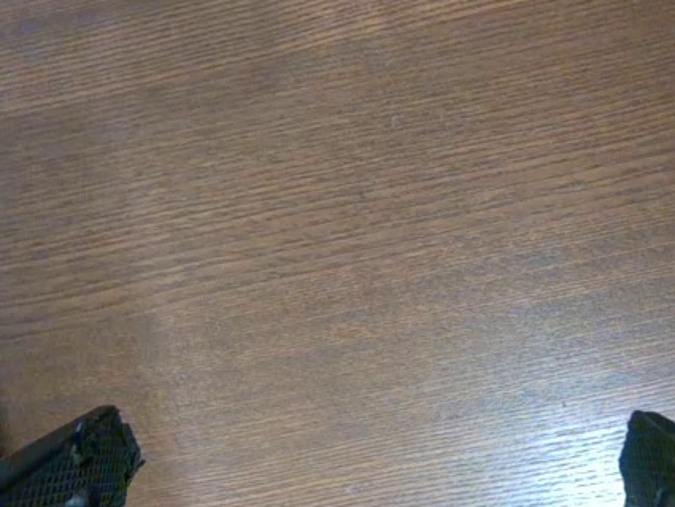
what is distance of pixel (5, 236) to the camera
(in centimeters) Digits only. 28.0
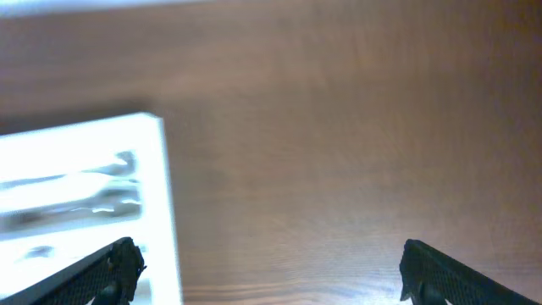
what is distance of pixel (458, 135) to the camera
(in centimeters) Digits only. 35.3
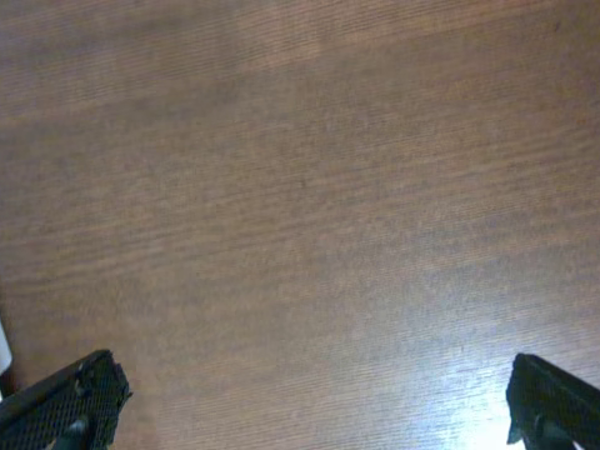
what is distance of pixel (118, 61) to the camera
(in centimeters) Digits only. 26.8
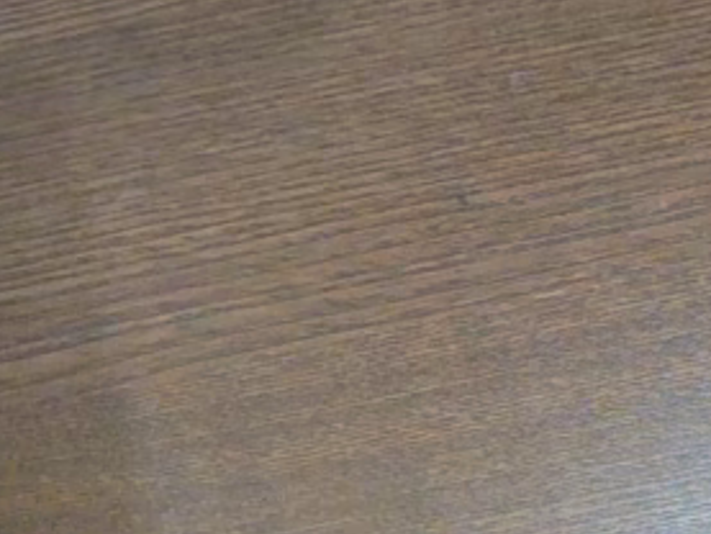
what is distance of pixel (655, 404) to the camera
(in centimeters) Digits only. 24.0
